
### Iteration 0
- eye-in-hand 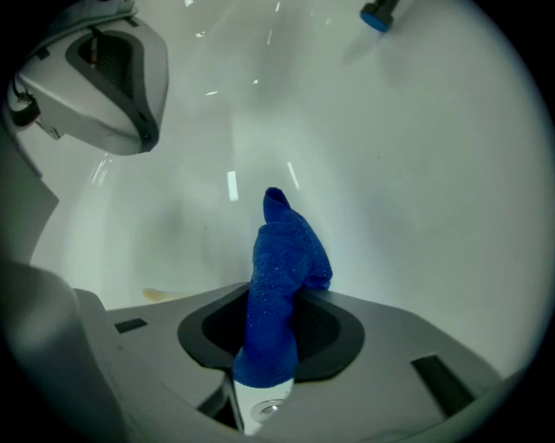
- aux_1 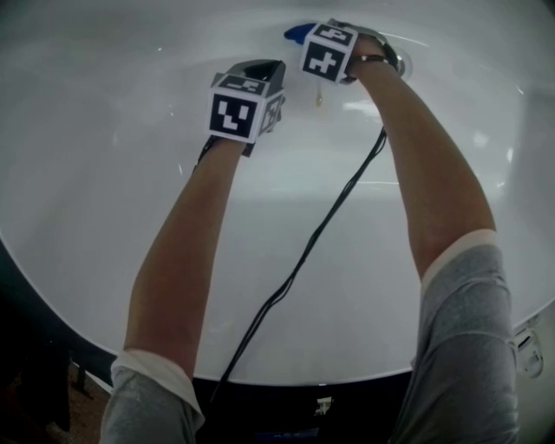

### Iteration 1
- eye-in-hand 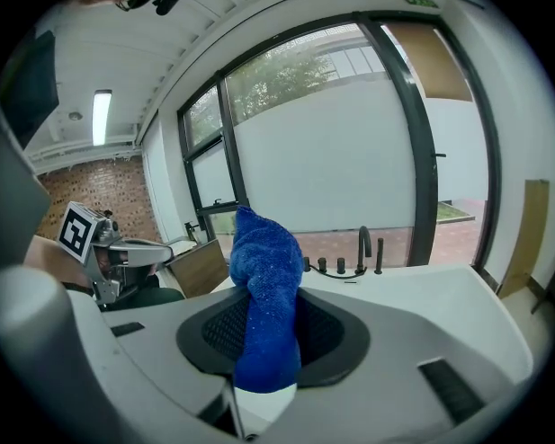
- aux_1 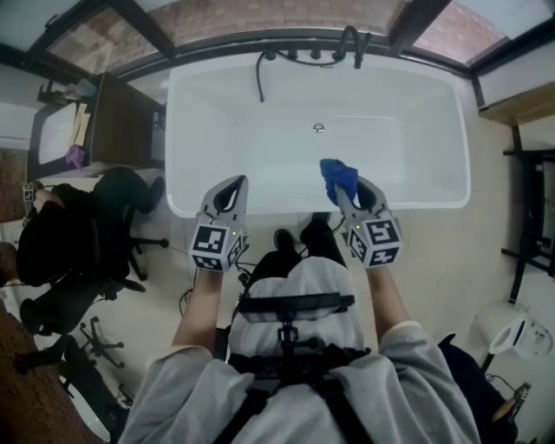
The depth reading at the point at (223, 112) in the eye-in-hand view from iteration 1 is 114.3 cm.
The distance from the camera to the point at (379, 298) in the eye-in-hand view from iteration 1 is 47.9 cm.
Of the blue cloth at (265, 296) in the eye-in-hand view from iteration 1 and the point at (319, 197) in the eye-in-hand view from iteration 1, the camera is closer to the blue cloth at (265, 296) in the eye-in-hand view from iteration 1.
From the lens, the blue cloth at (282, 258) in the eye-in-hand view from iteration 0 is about 9.5 cm away.
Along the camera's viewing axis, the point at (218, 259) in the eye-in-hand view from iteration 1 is 114.5 cm out.
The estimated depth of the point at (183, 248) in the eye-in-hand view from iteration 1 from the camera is 97.8 cm.
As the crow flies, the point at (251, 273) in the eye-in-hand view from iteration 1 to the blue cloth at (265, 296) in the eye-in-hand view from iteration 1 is 2.0 cm.
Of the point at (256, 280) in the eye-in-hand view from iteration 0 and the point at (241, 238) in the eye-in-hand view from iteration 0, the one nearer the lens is the point at (256, 280) in the eye-in-hand view from iteration 0.
